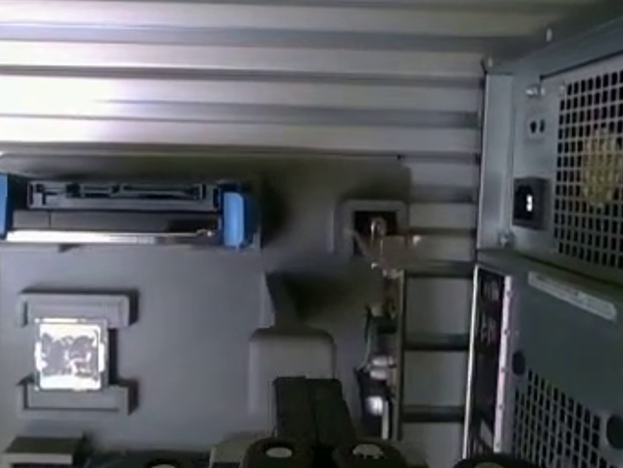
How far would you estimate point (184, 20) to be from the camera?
365 millimetres

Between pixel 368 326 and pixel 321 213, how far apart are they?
7.0 cm

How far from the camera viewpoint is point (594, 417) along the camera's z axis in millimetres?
256

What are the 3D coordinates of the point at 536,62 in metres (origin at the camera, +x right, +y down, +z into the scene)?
(0.101, -0.077, 0.329)

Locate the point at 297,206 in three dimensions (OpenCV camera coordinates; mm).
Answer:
(-8, -14, 373)

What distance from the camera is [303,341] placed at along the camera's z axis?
240mm

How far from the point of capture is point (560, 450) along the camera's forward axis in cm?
28.5

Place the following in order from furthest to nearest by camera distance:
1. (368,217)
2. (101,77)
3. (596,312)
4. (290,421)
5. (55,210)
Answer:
(101,77) → (368,217) → (596,312) → (55,210) → (290,421)

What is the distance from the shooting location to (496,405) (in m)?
0.344

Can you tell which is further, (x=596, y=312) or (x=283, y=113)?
(x=283, y=113)

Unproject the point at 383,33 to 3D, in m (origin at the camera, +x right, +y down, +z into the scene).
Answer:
(0.037, -0.104, 0.375)

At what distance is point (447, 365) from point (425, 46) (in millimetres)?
169

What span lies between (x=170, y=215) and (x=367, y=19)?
0.653 feet

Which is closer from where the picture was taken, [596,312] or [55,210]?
[55,210]

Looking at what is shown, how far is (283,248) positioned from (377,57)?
111 mm

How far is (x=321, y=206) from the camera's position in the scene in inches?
14.76

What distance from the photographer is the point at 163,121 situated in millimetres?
369

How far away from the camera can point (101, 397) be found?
14.23 inches

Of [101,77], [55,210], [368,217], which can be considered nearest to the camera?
[55,210]

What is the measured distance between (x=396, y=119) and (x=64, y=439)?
23.9cm

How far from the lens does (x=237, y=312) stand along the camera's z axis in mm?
372

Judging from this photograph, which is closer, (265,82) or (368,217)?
(368,217)

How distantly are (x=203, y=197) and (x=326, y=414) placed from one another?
95mm
